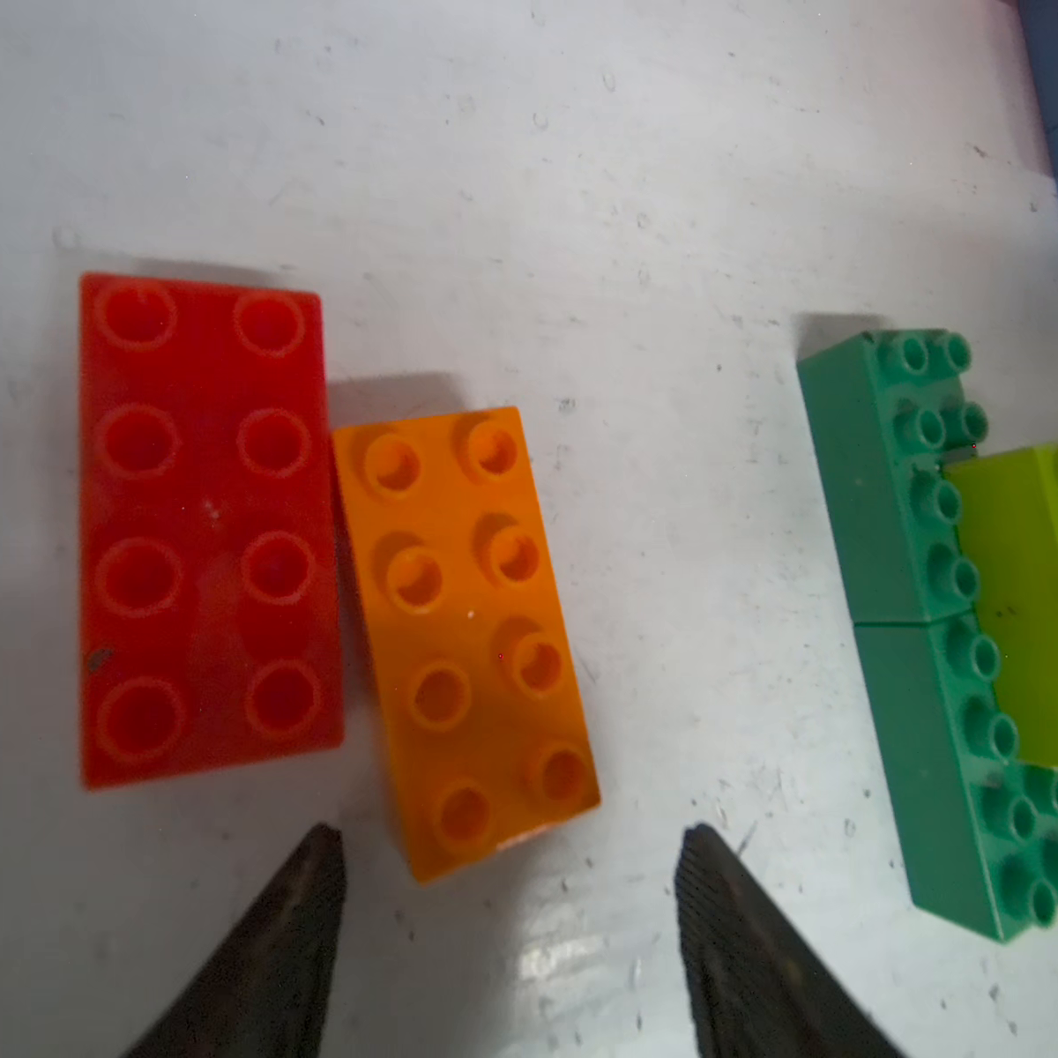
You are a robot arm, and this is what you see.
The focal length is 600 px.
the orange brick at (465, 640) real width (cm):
3.1
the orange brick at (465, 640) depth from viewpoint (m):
0.091
